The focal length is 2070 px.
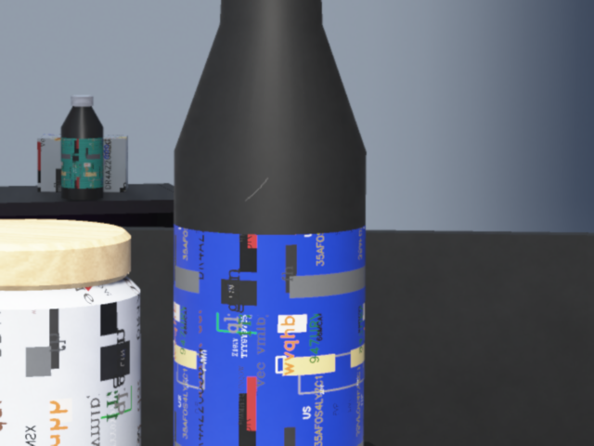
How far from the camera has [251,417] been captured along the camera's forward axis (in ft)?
2.05

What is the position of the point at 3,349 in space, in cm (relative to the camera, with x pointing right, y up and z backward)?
(-9.2, -4.0, -64.9)

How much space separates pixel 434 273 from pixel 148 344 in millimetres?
252

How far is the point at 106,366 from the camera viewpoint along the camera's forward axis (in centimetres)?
66.3

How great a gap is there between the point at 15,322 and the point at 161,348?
112.5 cm

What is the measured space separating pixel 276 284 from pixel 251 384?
31mm

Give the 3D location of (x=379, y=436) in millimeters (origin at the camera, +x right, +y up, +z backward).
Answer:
(70, -182, -1772)

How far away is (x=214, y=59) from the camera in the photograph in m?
0.63

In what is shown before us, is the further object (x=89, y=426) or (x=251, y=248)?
(x=89, y=426)

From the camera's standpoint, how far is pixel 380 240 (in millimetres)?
1752

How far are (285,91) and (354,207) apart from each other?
42mm

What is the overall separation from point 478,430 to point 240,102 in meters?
1.18

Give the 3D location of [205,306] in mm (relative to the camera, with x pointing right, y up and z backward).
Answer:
(-28, -25, -628)

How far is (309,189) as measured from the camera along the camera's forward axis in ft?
2.03

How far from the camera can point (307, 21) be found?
2.068 ft

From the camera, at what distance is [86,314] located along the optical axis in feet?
2.15

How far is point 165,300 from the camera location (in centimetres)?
176.5

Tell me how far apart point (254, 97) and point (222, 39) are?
24mm

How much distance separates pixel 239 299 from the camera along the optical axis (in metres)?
0.62
